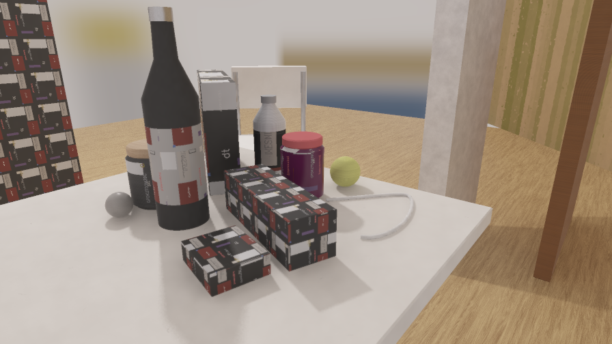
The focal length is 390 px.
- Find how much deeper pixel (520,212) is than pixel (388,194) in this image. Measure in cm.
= 164.9
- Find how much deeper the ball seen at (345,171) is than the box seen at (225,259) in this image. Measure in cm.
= 26.0
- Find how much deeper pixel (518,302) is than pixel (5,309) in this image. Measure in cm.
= 113.3
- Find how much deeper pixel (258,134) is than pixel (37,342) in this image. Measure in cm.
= 39.3
